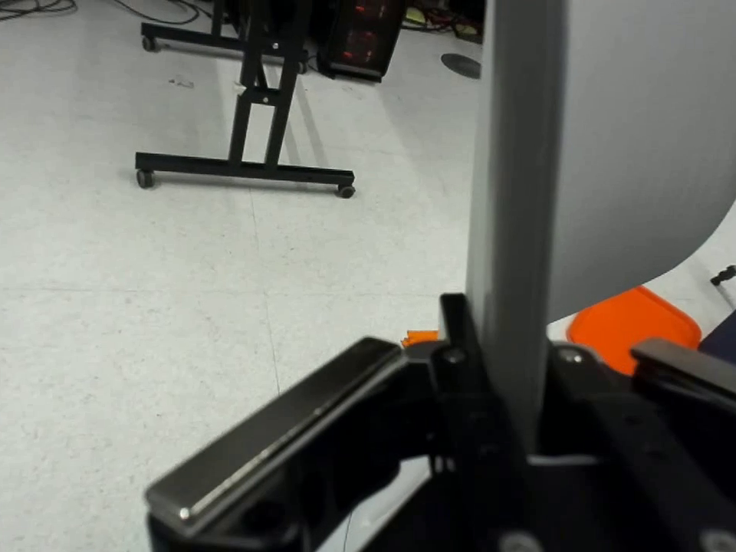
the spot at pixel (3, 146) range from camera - 4.5 feet.
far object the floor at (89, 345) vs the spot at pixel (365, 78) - The spot at pixel (365, 78).
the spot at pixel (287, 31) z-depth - 4.0 feet.
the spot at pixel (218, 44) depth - 6.3 feet.
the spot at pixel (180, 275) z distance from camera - 4.0 feet.
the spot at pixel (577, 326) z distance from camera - 4.8 feet.
